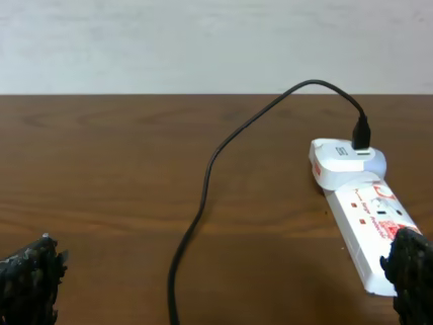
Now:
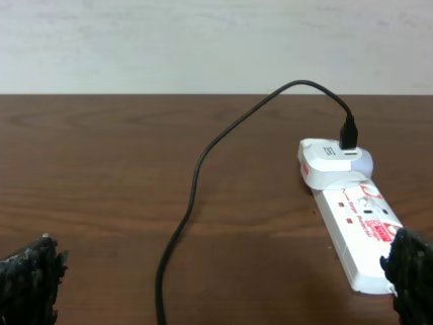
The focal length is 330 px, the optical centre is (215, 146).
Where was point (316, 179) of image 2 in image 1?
[328, 179]
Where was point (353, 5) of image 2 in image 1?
[365, 4]
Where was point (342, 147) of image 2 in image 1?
[354, 147]
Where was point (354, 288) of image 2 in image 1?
[368, 289]
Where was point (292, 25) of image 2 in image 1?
[303, 25]
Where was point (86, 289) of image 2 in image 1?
[99, 287]
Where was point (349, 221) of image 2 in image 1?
[362, 222]
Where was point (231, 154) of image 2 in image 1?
[241, 154]
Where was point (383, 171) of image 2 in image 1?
[397, 172]
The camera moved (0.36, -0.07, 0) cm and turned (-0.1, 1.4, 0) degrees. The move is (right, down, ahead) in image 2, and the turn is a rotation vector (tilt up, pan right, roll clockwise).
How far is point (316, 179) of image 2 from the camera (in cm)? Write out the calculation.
Match in image 1: (328, 179)
Lens distortion: small
With the camera's turn undone = (328, 179) rotated by (0.1, -1.4, 0) degrees = (319, 178)
Parallax in x = 319 - 316 = 3 px, too small to triangulate
Estimated depth: about 33.5 cm
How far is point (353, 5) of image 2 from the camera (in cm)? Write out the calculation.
Match in image 1: (365, 4)
Lens distortion: small
With the camera's turn undone = (365, 4) rotated by (0.1, -1.4, 0) degrees = (355, 5)
Parallax in x = 355 - 353 = 2 px, too small to triangulate
Estimated depth: about 53.8 cm
